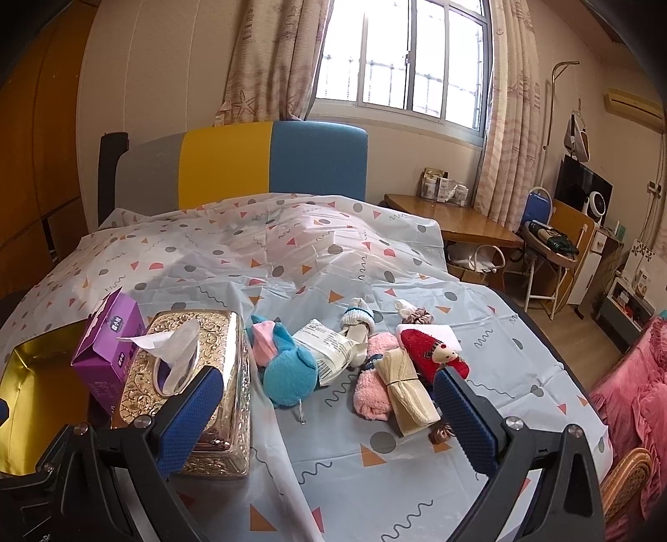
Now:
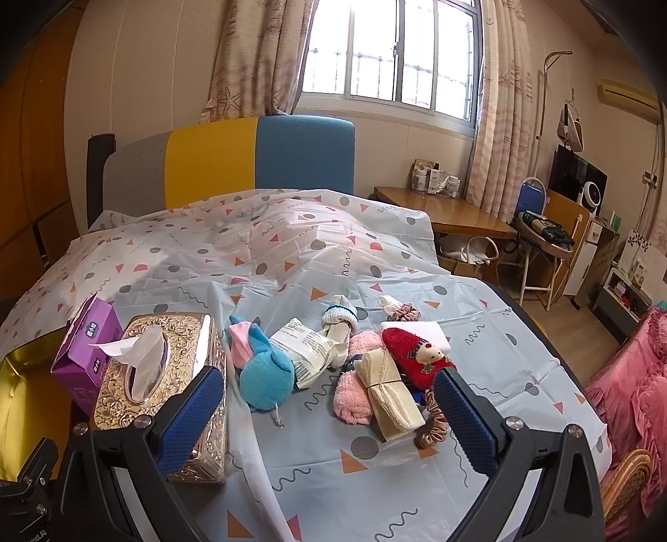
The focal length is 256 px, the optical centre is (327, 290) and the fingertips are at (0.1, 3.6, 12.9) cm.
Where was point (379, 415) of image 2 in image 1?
[398, 411]
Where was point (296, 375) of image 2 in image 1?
[318, 373]
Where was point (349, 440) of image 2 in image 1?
[369, 435]
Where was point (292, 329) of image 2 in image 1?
[313, 329]
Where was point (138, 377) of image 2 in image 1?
[173, 371]
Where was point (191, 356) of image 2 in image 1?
[221, 352]
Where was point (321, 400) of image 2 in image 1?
[341, 397]
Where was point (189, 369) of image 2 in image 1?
[220, 364]
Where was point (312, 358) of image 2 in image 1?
[334, 357]
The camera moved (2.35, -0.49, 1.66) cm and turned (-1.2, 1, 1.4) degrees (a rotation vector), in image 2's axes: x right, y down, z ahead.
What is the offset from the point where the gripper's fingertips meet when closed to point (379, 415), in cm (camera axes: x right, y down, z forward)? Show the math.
Same point in image 1: (398, 411)
Lens distortion: too large to triangulate
Estimated depth ~ 25.1 cm
Right of the camera ~ 5.7 cm
Down from the camera ~ 13.5 cm
From the fingertips = (right, down, depth) - fingertips = (5.7, 13.5, 25.1) - (0.1, 3.6, 12.9) = (5.6, 9.9, 12.2) cm
If I closed now, would that point be between the fingertips? no
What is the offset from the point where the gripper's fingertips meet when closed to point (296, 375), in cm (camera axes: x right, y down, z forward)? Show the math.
Same point in image 1: (318, 373)
Lens distortion: small
Without the rotation = (318, 373) rotated by (1.2, -1, -1.4) degrees = (316, 367)
Disparity in x = 316 - 296 = 20 px
Pixels from centre = 316 - 327 = -11 px
Depth = (focal length * move right - pixels from centre * move ahead) / disparity = (256 * 2.35 - (-11) * 1.66) / 20 = (601.6 - (-18.26)) / 20 = 619.86 / 20 = 31.0 cm
Right of the camera ~ -4.0 cm
Down from the camera ~ 10.7 cm
From the fingertips = (right, down, depth) - fingertips = (-4.0, 10.7, 31.0) - (0.1, 3.6, 12.9) = (-4.1, 7.1, 18.1) cm
If I closed now, would that point be between the fingertips? no
